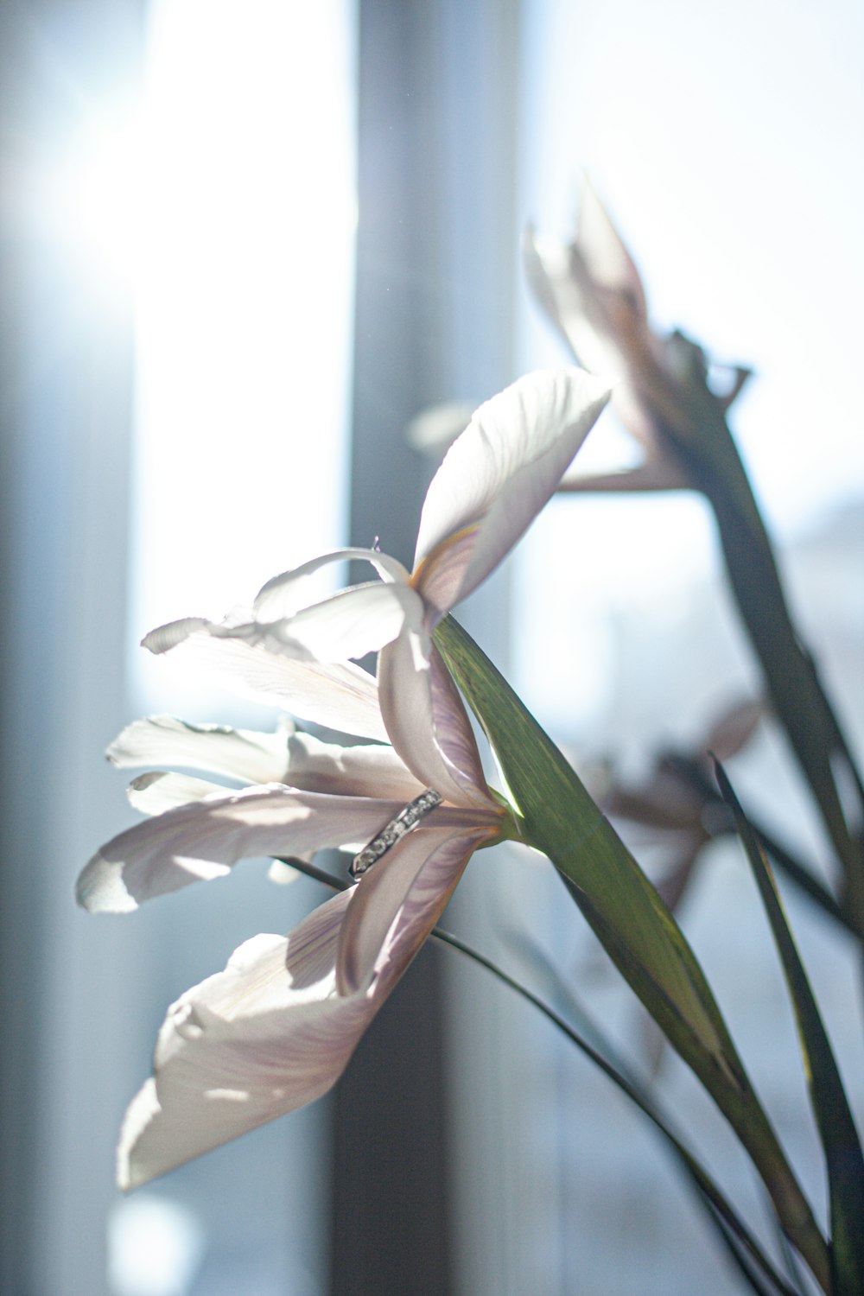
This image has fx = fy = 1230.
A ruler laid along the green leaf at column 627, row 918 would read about 0.10 m.
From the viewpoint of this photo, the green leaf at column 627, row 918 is 0.16 m away.
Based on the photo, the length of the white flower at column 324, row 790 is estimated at 0.12 m.
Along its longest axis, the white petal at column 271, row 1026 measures 0.06 m.
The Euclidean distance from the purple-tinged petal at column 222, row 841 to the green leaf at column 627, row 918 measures 0.06 m.
